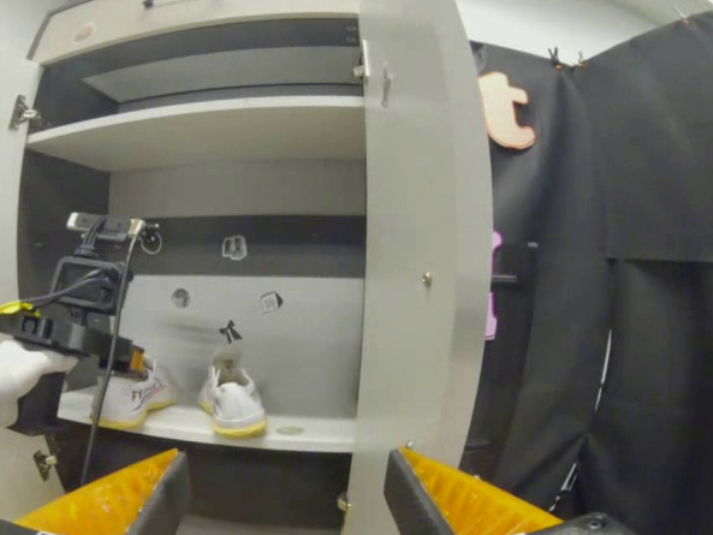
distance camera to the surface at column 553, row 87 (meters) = 0.980
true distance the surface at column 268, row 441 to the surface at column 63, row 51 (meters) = 0.689
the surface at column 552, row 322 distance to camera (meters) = 0.957
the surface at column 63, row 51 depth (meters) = 0.353
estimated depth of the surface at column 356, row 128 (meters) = 0.482
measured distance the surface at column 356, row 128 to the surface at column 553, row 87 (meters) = 0.929
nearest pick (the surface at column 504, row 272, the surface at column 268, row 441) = surface at column 268, row 441
